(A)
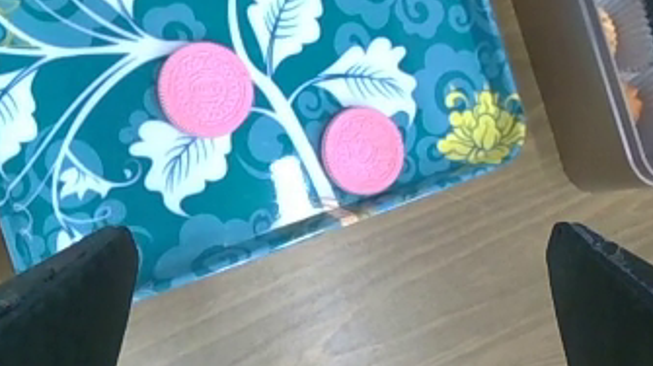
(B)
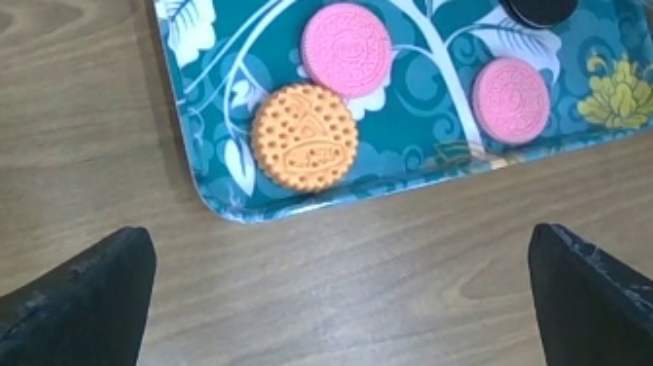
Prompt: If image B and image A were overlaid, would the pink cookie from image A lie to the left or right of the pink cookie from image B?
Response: left

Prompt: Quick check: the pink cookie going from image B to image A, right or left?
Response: left

